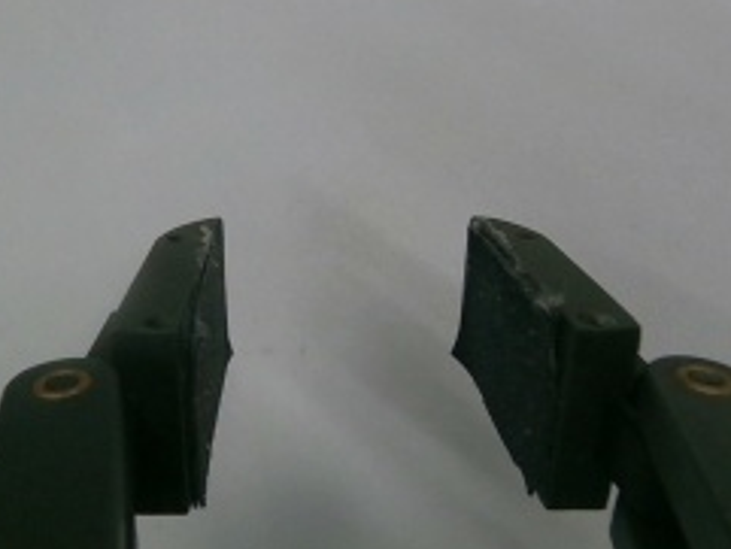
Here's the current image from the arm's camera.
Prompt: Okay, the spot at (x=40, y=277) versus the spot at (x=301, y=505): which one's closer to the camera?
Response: spot at (x=301, y=505)

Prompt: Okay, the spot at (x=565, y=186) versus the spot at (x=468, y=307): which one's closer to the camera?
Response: spot at (x=468, y=307)

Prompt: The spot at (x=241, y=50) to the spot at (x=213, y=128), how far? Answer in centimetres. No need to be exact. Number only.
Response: 3

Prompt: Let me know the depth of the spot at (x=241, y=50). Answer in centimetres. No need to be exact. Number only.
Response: 17

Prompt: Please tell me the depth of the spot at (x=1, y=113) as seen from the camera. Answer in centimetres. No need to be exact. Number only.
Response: 17

